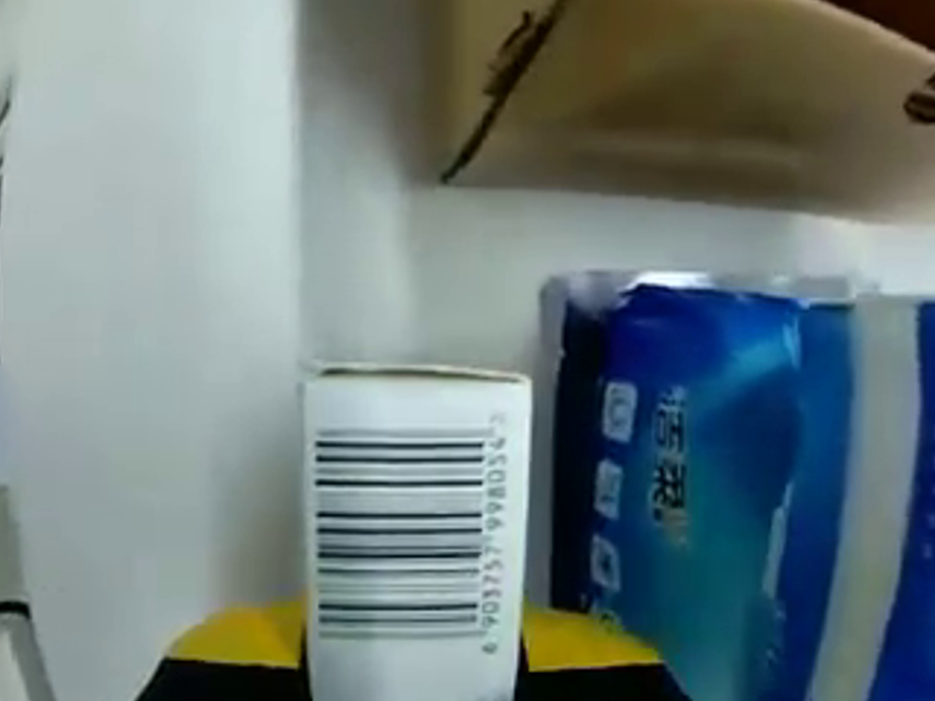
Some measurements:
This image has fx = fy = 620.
What's the range from the camera to the blue plastic-wrapped soft tissue pack? (in metres) No need to be exact. Use a full sentence.

Seen from the camera, the blue plastic-wrapped soft tissue pack lies at a depth of 0.05 m.

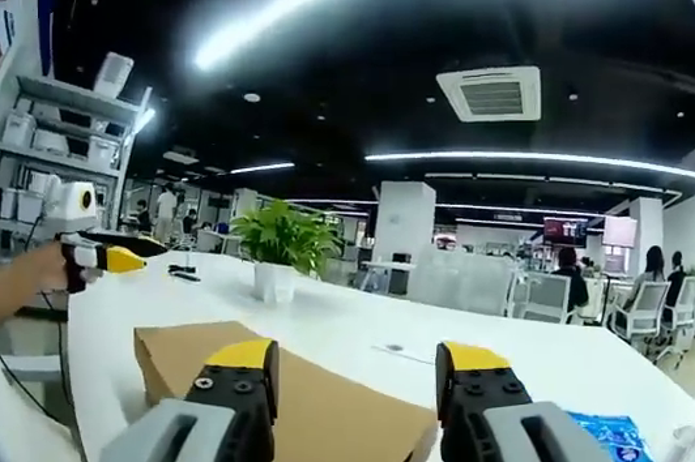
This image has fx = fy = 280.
What's the range from the camera to the box at (350, 444)? (in metres) No need to be exact. Use a full sentence.

Seen from the camera, the box at (350, 444) lies at a depth of 0.13 m.

